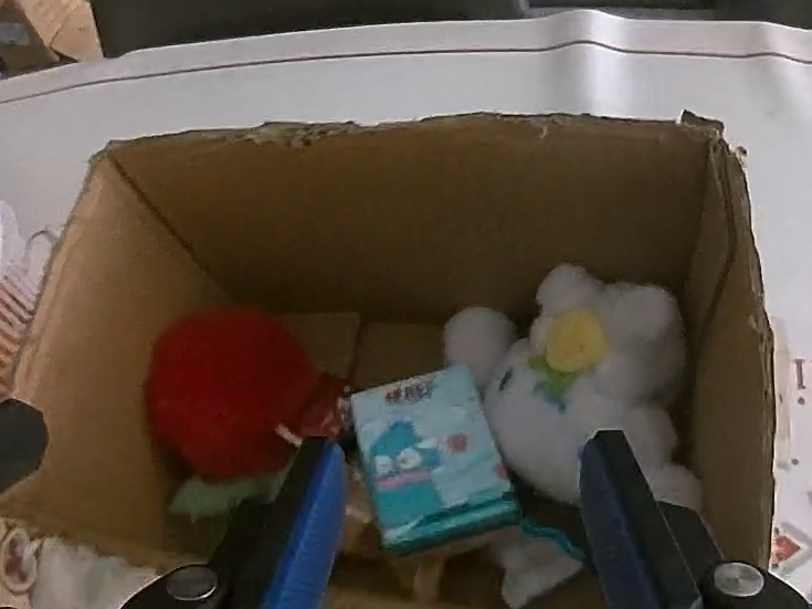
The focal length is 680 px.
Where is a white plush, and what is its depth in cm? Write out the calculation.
Position in the image: (600, 360)
Endpoints: (483, 400), (679, 381)
Size in the image = sqrt((679 - 483)^2 + (400 - 381)^2) = 197 px
Physical size: about 7.8 cm
Depth = focal length * physical size / size in the image = 680 * 7.8 / 197 = 26.9 cm
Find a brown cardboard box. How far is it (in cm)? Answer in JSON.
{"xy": [397, 226], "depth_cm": 26.4}
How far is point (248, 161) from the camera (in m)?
0.239
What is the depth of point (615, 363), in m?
0.244
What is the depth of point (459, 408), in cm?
26.8
